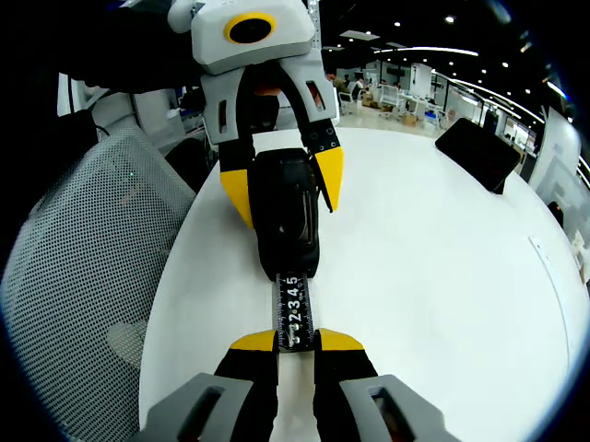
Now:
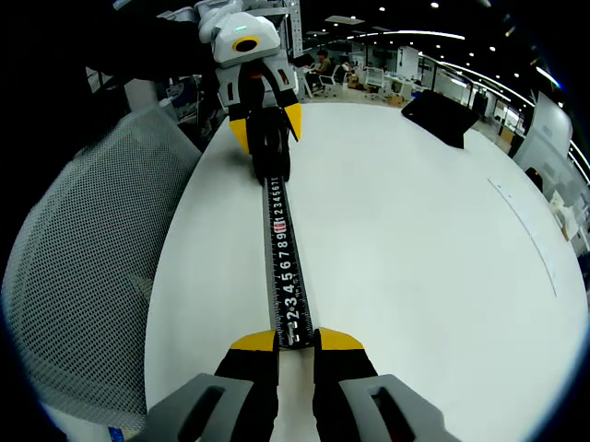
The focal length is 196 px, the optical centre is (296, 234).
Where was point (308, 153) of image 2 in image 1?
[336, 217]
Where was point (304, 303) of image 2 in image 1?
moved
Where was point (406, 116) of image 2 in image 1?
[440, 149]
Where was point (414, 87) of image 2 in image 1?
[427, 106]
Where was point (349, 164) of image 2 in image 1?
[393, 242]
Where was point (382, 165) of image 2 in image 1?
[432, 241]
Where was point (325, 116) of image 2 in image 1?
[353, 150]
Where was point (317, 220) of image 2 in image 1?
hidden
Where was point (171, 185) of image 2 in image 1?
[153, 245]
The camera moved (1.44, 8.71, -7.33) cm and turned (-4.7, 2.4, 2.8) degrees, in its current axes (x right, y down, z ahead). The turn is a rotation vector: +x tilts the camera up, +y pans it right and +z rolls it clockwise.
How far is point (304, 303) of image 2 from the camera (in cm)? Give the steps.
In image 1: it moved, so can't triangulate
Estimated depth: about 13.1 cm
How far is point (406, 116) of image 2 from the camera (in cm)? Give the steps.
In image 1: (440, 149)
Lens distortion: too large to triangulate
Estimated depth: about 42.8 cm
